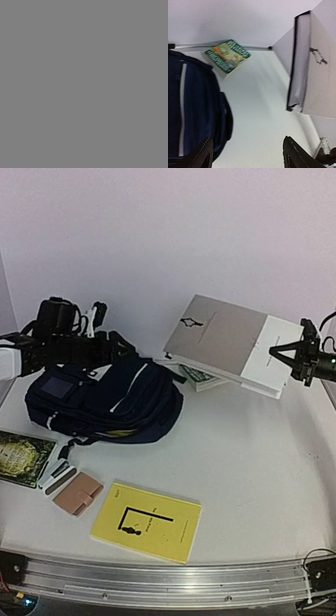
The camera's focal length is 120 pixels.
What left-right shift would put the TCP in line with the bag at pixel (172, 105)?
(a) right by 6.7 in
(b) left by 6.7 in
(b)

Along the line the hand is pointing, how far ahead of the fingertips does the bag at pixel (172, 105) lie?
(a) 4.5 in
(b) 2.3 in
(a)

